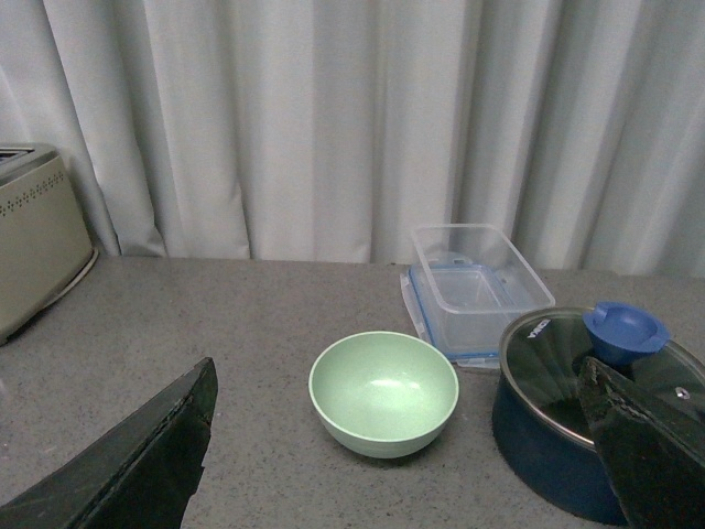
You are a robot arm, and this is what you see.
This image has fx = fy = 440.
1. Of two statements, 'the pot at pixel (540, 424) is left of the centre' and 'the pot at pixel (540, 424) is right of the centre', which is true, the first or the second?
the second
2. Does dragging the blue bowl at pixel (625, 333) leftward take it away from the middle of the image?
no
